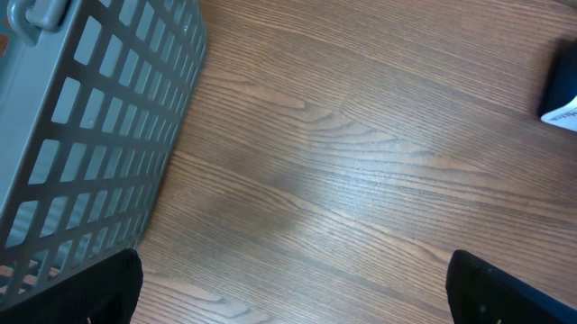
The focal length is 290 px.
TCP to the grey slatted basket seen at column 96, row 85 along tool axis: 11 cm
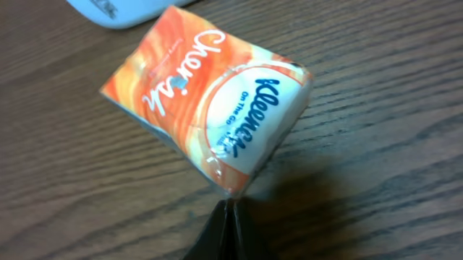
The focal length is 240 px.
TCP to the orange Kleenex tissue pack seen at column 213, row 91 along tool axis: 1 cm
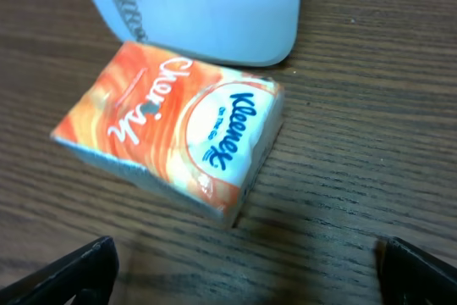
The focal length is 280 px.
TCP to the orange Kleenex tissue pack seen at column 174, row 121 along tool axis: 2 cm
